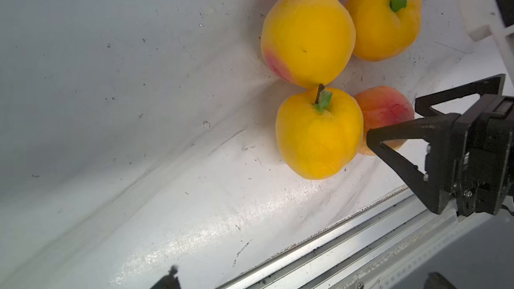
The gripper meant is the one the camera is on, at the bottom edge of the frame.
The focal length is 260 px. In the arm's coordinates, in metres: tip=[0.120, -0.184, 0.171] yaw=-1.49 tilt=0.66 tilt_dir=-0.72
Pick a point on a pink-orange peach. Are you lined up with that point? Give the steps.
Pink-orange peach: at (387, 109)
Where the gripper would land if lowered vertically: (210, 193)
Offset right in the picture ≈ 0.145 m
Offset up in the picture ≈ 0.071 m
Picture right, in the arm's axes = (cos(yaw), sin(yaw)) = (cos(-1.49), sin(-1.49)) = (0.081, -0.997)
Picture up, in the arm's axes = (-sin(yaw), cos(yaw)) = (0.997, 0.081)
Move = offset right × picture right + offset up × picture up = 0.145 × (0.081, -0.997) + 0.071 × (0.997, 0.081) = (0.083, -0.139) m
New position = tip + move = (0.120, -0.184) + (0.083, -0.139) = (0.203, -0.323) m
Distance to move = √(0.083² + (-0.139)²) = 0.162 m
Lined up (within 0.02 m)? 0.162 ≥ 0.02, so no
